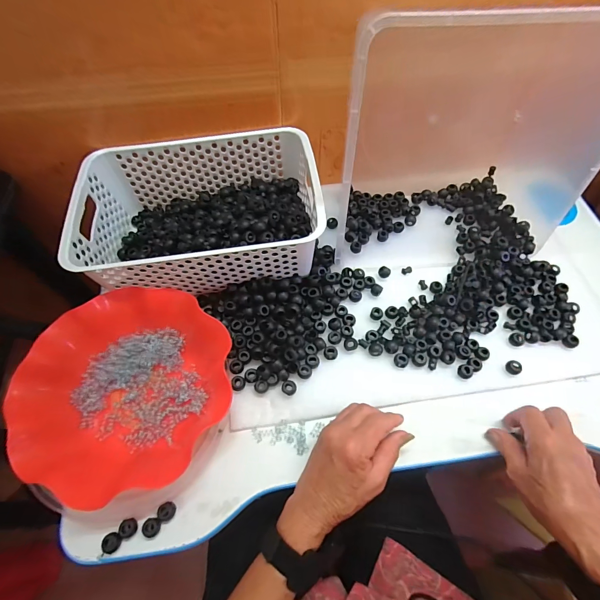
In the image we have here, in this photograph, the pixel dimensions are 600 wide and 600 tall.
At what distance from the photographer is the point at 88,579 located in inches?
35.16

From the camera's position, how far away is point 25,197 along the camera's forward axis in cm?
50.1

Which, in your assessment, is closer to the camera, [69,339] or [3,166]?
[69,339]

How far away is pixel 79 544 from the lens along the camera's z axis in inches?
13.99

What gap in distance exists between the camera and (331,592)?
413 millimetres

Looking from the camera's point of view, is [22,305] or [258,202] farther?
[22,305]

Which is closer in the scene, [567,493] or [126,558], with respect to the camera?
[567,493]

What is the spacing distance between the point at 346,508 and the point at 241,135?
0.479 meters

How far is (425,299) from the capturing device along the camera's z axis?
1.568ft

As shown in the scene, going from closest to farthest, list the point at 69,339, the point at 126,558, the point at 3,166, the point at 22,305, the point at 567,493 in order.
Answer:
the point at 567,493
the point at 126,558
the point at 69,339
the point at 3,166
the point at 22,305

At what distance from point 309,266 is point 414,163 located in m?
0.251

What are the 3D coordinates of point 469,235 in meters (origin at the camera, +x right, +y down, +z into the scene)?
(0.257, -0.098, 0.525)

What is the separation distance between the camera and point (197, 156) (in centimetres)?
50.1

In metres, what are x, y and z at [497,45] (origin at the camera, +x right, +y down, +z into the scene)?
(0.241, -0.312, 0.423)

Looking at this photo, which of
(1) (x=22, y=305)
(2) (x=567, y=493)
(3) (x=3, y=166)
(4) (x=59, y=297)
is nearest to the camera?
(2) (x=567, y=493)

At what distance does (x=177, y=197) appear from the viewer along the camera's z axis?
55.2 cm

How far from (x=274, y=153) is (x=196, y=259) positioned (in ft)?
0.732

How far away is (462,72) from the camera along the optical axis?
1.481 ft

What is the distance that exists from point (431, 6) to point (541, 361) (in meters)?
0.450

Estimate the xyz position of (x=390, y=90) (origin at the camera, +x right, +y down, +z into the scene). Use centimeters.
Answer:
(11.8, -27.4, 45.2)

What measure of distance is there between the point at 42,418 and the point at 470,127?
0.674 metres

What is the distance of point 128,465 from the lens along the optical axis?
0.368 m

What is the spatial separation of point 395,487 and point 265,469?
208 mm
